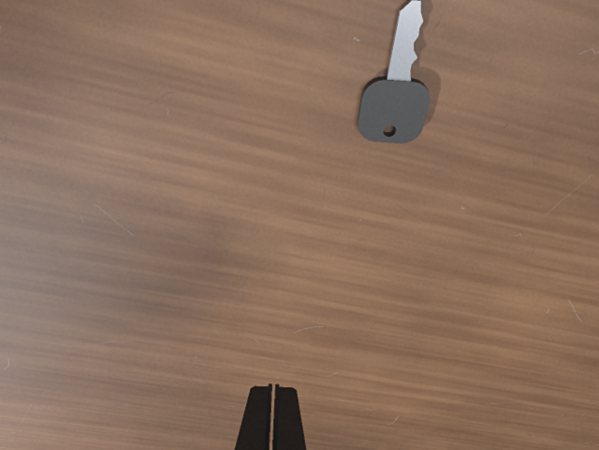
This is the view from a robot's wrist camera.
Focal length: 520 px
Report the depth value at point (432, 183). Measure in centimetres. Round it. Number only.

18

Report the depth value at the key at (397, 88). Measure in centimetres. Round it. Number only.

15

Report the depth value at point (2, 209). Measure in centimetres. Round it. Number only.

18

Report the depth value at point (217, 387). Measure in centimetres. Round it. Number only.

25

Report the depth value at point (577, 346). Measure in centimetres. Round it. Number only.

23

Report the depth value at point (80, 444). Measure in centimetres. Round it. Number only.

28

